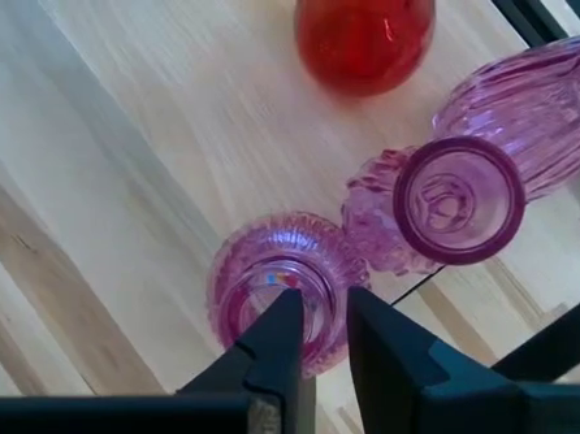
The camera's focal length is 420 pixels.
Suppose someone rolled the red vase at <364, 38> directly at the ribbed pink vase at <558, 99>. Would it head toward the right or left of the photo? Right
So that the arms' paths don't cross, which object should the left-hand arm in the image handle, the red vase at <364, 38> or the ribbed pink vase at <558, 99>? The red vase
